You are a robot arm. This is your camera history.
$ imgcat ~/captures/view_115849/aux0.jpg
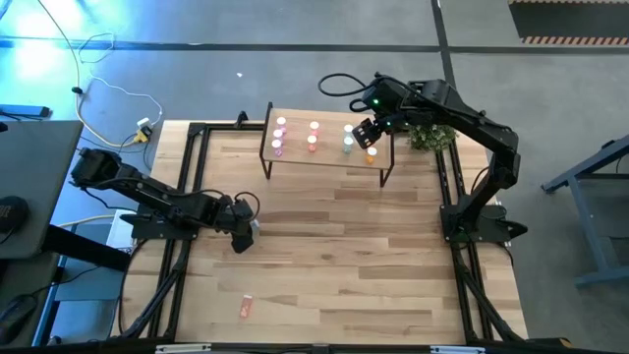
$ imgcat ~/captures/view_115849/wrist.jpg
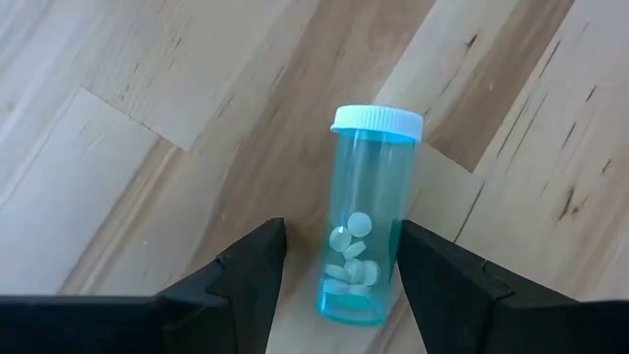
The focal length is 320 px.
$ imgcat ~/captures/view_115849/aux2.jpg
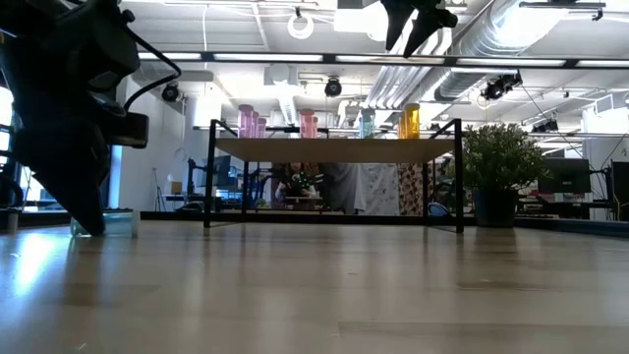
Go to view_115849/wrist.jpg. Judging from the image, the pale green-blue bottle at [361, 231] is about 6.6 cm long.
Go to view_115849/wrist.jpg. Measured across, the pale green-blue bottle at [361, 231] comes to 2.4 cm.
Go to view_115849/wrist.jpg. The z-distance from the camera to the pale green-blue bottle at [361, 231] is 9.8 cm.
